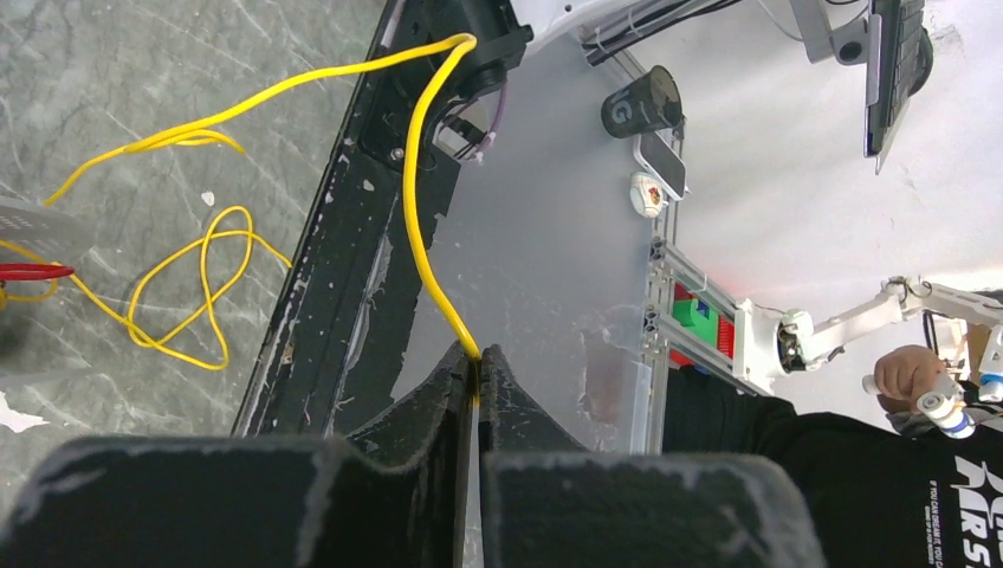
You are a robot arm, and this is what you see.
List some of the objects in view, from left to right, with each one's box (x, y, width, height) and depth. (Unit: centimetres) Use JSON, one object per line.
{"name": "black cup", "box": [601, 65, 81, 73], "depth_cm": 68.6}
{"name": "white round object", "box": [629, 173, 37, 46], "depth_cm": 77.3}
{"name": "white smartphone", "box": [634, 133, 52, 67], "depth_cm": 81.7}
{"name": "red plastic bin", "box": [717, 317, 18, 42], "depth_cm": 91.4}
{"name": "black monitor", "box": [865, 0, 68, 170], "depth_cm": 50.5}

